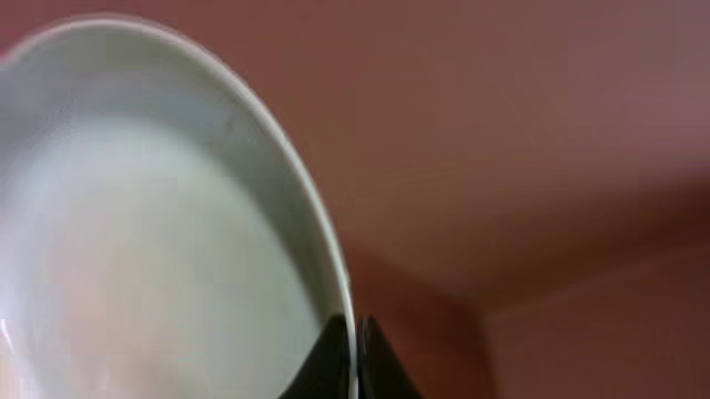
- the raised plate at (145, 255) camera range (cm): 12.7
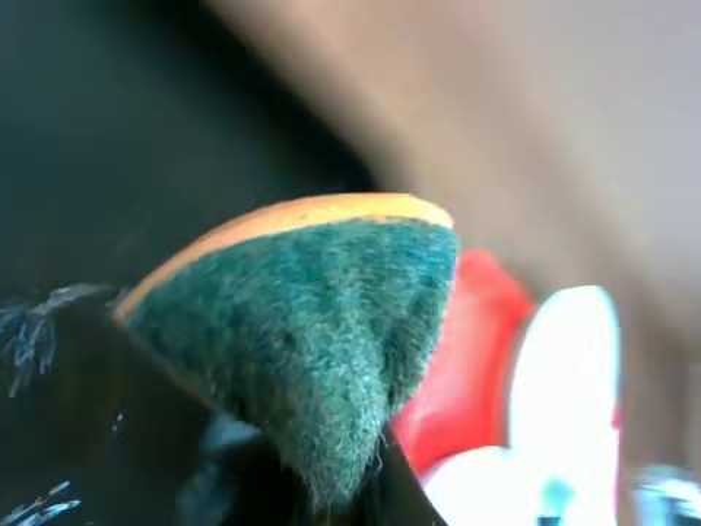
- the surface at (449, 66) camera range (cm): 32.3
